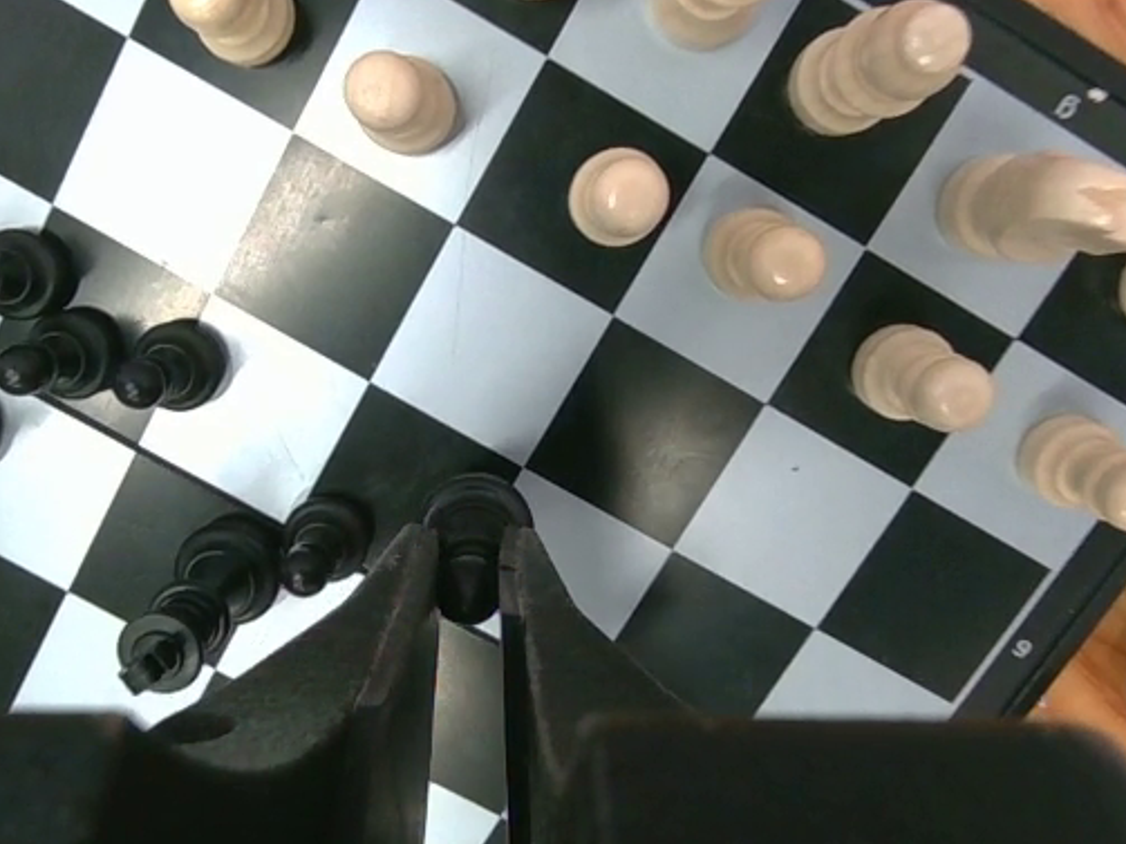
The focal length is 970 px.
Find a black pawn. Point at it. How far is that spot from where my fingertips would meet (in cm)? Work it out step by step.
Where the fingertips would meet: at (471, 549), depth ~ 14.9 cm
Black pawn: at (14, 276), depth ~ 16.0 cm
Forward = object depth - fingertip depth = 16.0 - 14.9 = 1.1 cm
Right of the fingertips ~ -7.7 cm
Down from the fingertips ~ -4.4 cm
Total distance = sqrt(forward**2 + right**2 + down**2) = sqrt(1.1**2 + (-7.7)**2 + (-4.4)**2) = 8.9 cm
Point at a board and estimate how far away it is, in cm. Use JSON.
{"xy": [813, 551], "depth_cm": 17.7}
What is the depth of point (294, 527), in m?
0.173
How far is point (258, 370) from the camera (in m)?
0.172
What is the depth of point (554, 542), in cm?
17.8
